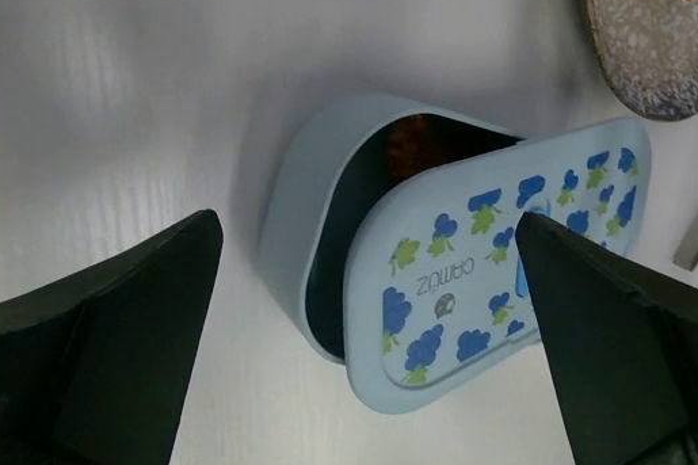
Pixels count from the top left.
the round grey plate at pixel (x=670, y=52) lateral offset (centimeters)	18.9 to the right
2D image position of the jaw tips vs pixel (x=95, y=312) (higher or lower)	higher
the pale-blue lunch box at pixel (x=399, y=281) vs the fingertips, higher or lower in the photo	lower
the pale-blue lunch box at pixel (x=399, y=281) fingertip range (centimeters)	4.4
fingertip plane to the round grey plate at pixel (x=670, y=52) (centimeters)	19.1
